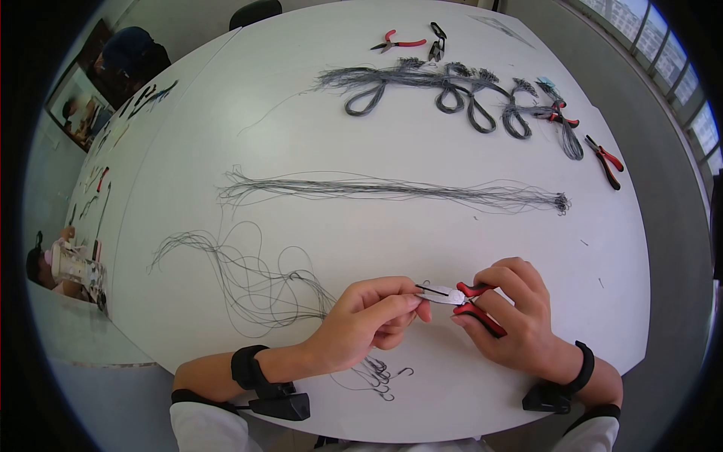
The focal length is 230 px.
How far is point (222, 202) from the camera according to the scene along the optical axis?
0.927 ft

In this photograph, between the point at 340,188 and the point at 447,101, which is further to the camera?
the point at 447,101

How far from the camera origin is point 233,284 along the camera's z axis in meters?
0.25

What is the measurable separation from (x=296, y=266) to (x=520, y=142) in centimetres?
35.6

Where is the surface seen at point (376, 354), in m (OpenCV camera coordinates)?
(0.000, 0.132, 0.218)

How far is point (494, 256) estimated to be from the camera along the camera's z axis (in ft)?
0.81

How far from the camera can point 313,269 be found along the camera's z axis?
248mm

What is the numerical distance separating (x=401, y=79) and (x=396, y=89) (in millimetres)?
24

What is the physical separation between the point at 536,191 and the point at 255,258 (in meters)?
0.38

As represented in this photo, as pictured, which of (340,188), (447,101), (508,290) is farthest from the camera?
(447,101)

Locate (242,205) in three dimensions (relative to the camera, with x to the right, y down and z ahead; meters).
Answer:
(-0.186, -0.032, 0.282)

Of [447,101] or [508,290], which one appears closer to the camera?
[508,290]

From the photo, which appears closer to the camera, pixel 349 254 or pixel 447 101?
pixel 349 254

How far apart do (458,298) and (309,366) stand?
0.14 m

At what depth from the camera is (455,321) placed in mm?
173

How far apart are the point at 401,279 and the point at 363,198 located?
4.65 inches

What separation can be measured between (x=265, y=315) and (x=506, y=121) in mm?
438

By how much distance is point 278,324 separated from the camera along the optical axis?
9.14 inches

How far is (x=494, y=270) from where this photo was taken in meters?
0.17

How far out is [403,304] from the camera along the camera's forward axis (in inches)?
6.67

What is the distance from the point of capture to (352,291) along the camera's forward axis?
0.19m

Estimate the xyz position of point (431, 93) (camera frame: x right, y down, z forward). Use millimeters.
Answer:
(89, -219, 322)

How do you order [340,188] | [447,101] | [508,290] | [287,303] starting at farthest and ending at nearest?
[447,101]
[340,188]
[287,303]
[508,290]
